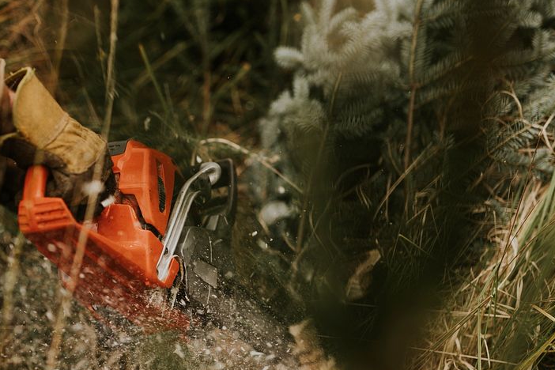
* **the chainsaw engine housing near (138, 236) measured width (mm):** 238
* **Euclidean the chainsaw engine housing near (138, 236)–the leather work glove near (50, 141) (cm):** 16.3
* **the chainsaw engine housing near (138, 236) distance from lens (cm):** 88.8
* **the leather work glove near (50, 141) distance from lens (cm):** 82.4
